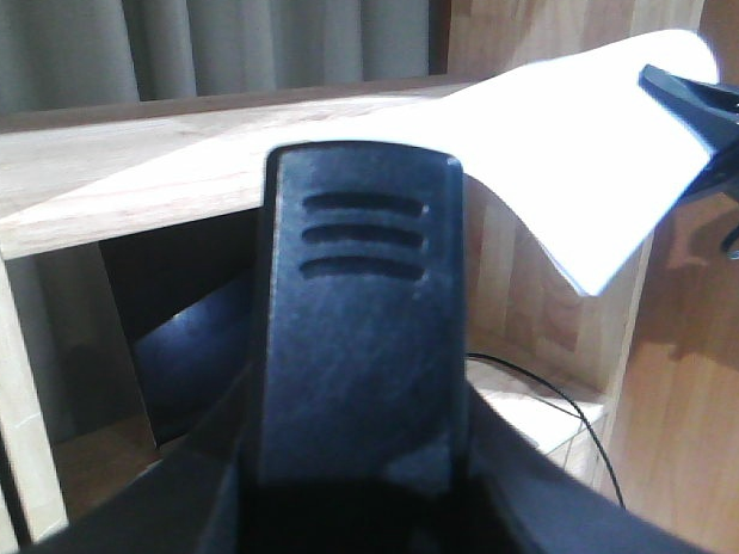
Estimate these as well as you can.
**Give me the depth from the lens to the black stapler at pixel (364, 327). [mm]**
89 mm

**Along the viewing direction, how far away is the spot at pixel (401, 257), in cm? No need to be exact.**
9 cm

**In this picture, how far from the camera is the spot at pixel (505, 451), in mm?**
81 mm

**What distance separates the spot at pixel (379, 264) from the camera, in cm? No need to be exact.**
9 cm

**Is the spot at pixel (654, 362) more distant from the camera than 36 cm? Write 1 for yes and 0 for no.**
1

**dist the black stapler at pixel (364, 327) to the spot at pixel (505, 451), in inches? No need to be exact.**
1 in

